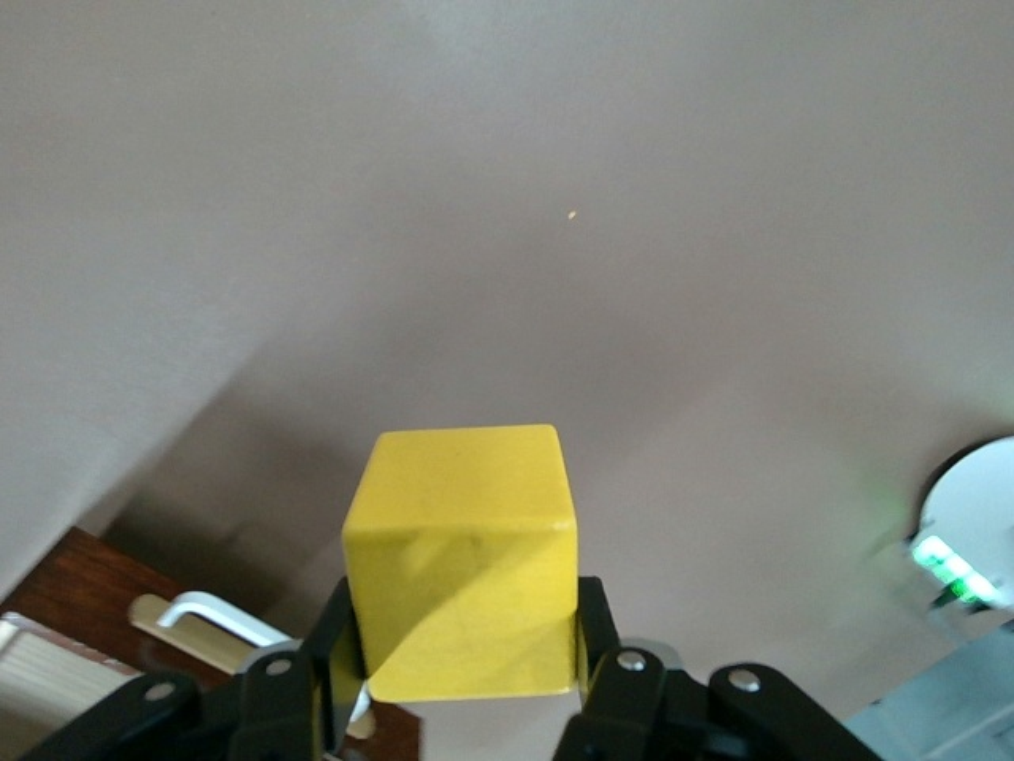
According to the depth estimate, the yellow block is 12.6 centimetres from the camera.
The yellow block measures 4.8 centimetres across.
